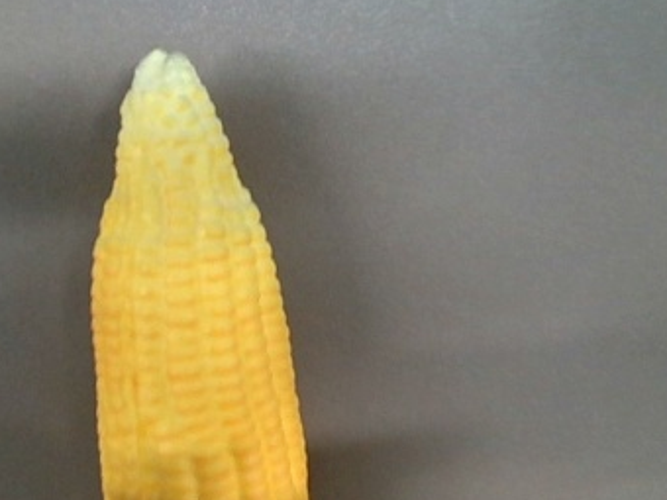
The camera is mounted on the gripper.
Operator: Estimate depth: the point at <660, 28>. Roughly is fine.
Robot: 0.18 metres.
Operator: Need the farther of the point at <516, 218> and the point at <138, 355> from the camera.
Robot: The point at <516, 218>.
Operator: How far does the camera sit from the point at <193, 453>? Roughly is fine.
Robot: 0.15 metres.
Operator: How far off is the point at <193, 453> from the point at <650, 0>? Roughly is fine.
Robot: 0.14 metres.
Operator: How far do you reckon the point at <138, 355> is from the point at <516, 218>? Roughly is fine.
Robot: 0.09 metres.
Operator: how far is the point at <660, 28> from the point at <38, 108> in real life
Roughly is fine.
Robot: 0.14 metres.
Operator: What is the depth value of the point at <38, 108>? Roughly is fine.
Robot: 0.16 metres.
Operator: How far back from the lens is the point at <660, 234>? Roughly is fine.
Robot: 0.19 metres.
